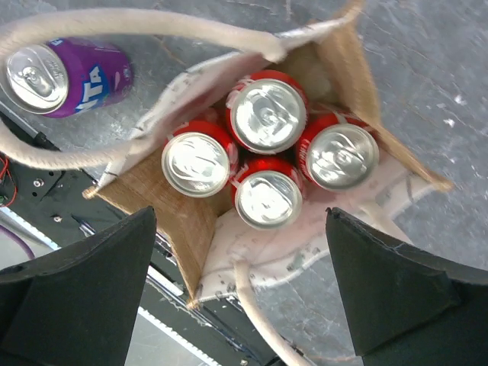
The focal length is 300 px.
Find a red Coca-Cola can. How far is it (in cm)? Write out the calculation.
Location: (200, 155)
Opposite edges: (172, 185), (226, 131)
Size in pixels = sqrt((226 - 172)^2 + (185 - 131)^2) = 76 px
Actual size: about 6.3 cm
Depth = focal length * actual size / size in pixels = 300 * 6.3 / 76 = 24.9 cm
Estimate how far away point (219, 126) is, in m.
0.241
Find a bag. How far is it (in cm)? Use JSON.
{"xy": [212, 243], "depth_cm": 30.0}
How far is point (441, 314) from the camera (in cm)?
6.1
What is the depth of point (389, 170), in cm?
23.0
